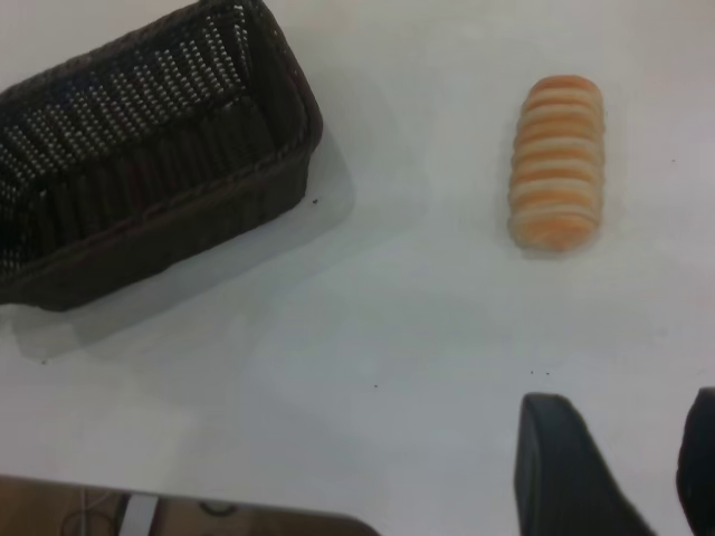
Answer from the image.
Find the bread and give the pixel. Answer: (558, 162)
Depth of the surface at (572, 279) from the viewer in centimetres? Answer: Approx. 47.1 cm
